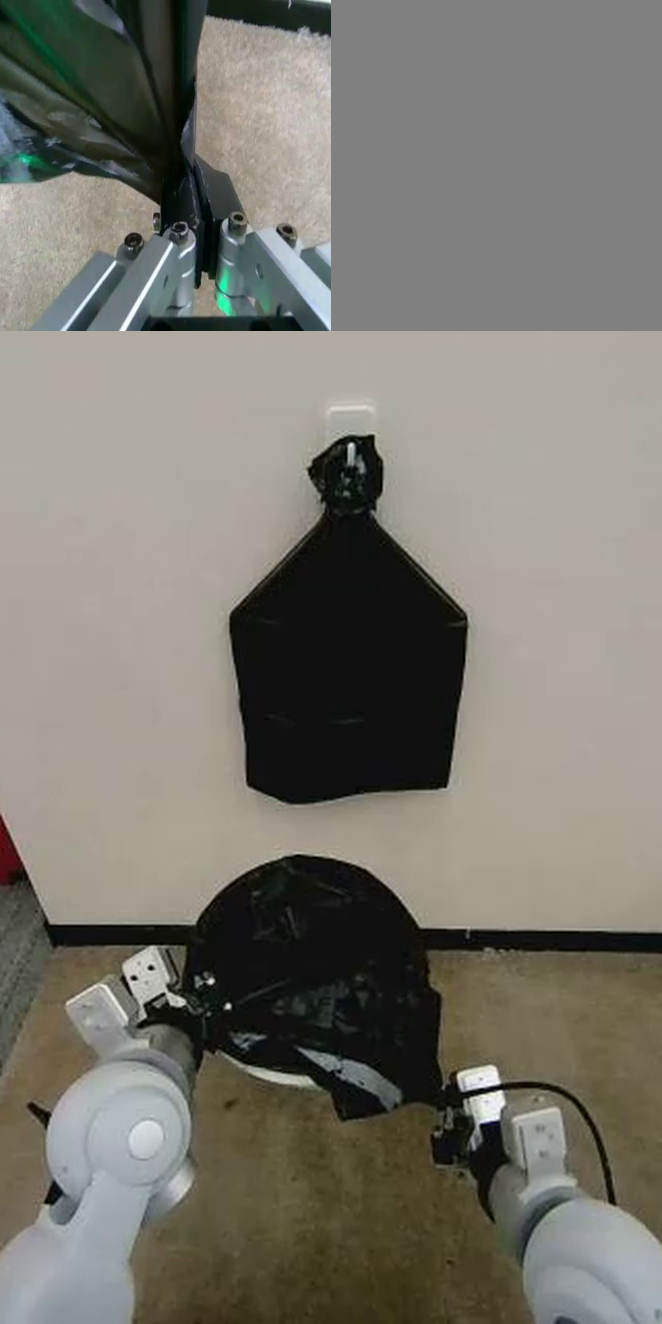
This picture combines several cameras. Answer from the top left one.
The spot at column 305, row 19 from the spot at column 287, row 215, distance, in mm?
From the spot at column 305, row 19 to the spot at column 287, row 215 it is 318 millimetres.
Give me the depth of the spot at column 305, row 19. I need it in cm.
The estimated depth of the spot at column 305, row 19 from the camera is 46.1 centimetres.
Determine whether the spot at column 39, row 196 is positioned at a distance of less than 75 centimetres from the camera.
yes
